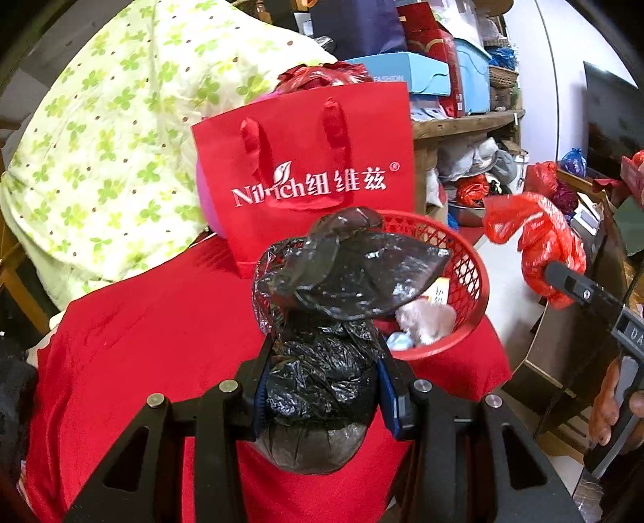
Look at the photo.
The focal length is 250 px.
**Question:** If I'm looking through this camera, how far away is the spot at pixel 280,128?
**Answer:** Looks like 12.3 in.

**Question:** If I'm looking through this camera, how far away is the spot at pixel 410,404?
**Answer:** Looks like 2.8 in.

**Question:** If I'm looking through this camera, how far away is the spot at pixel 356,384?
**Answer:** Looks like 3.5 in.

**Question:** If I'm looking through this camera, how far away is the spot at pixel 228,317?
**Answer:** Looks like 17.3 in.

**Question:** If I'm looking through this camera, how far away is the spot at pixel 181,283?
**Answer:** Looks like 22.5 in.

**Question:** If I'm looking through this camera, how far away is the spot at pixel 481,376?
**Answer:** Looks like 12.5 in.

